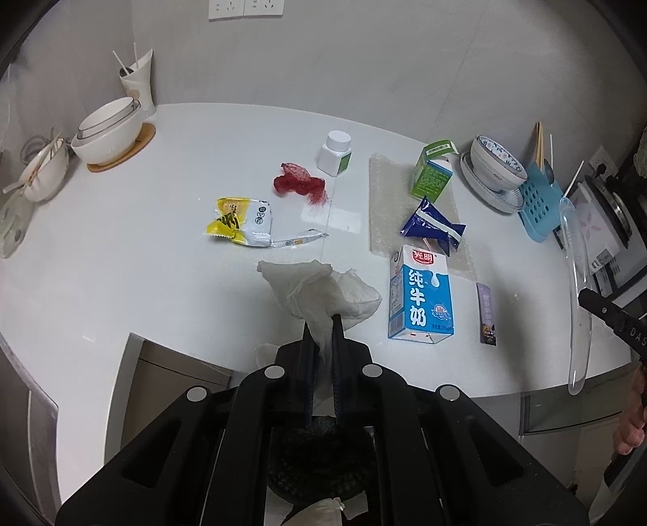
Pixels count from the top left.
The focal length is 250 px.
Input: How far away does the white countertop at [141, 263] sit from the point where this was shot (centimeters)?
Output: 26.2 centimeters
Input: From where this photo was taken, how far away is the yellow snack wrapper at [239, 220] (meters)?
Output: 0.302 meters
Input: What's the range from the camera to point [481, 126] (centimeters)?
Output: 43.1 centimeters
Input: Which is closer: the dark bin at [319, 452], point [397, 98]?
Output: point [397, 98]
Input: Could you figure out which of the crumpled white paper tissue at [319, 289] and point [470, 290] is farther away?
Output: point [470, 290]
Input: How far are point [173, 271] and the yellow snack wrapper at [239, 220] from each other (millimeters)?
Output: 106 millimeters
